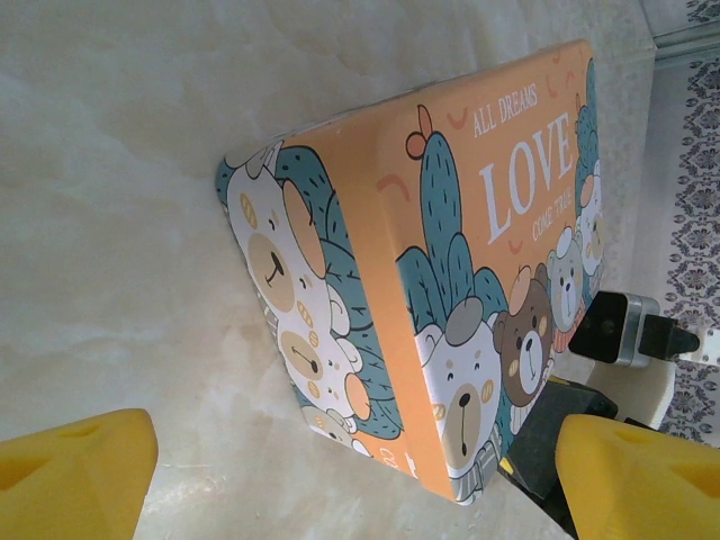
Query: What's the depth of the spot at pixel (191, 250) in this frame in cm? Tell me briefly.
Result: Looks like 14.5cm.
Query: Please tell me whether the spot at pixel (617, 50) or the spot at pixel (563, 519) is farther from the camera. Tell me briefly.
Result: Farther: the spot at pixel (617, 50)
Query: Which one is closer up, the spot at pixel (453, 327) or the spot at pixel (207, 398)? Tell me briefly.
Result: The spot at pixel (453, 327), it seems.
